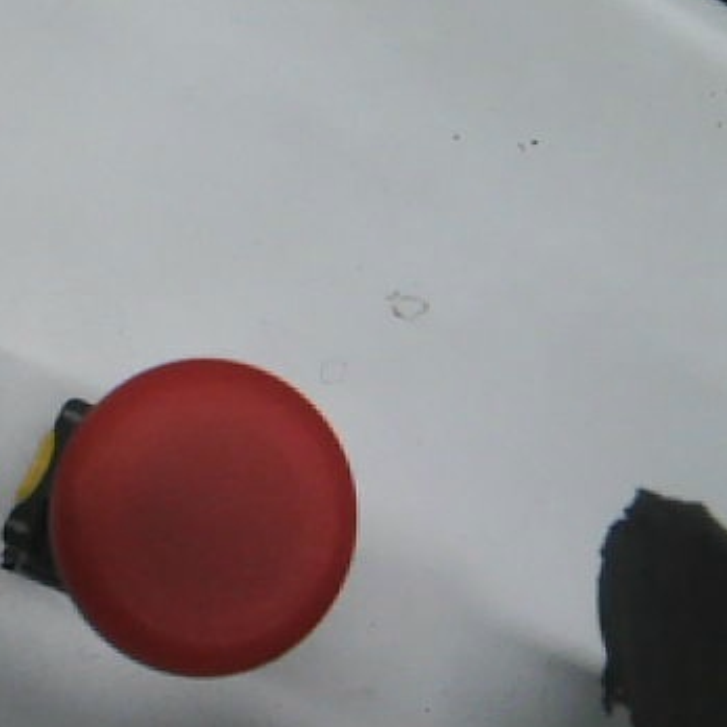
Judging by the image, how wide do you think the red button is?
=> 38 mm.
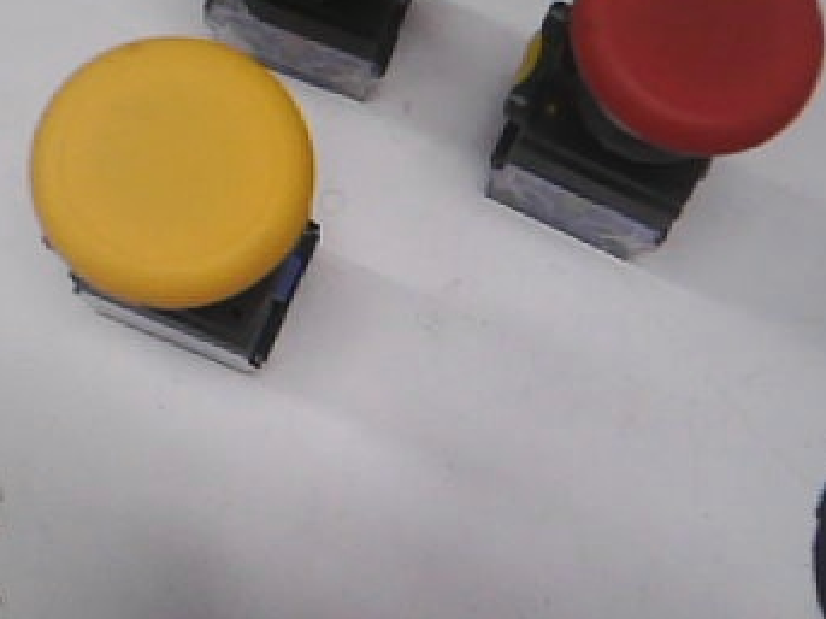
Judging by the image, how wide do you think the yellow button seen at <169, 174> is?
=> 37 mm.
